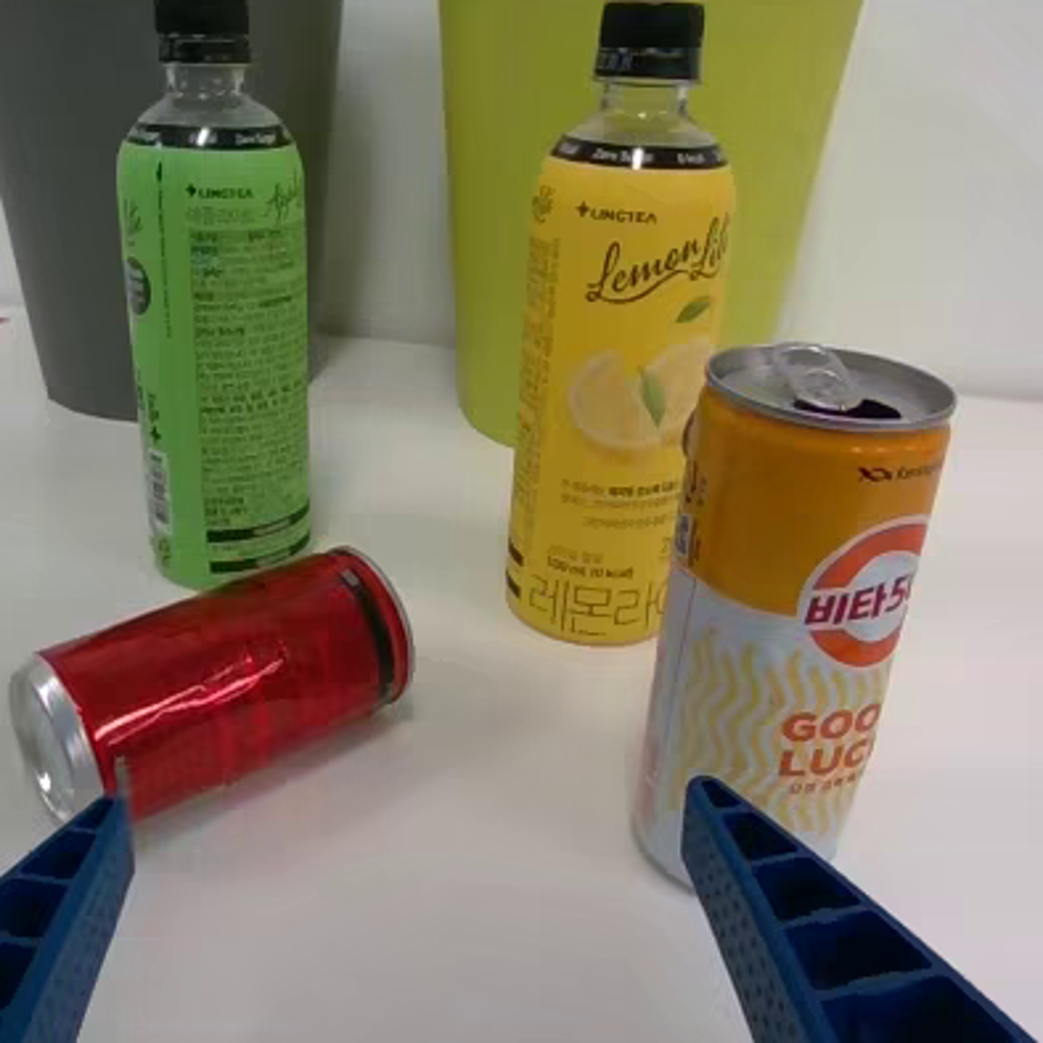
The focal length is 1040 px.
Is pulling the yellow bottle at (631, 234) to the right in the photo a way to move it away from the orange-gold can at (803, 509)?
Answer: no
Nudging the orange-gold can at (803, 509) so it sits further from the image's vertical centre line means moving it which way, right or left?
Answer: right
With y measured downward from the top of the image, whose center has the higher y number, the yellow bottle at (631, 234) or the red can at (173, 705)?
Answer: the red can
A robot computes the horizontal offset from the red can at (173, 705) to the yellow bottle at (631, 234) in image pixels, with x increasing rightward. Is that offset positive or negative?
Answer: positive
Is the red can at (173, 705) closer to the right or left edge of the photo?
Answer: left
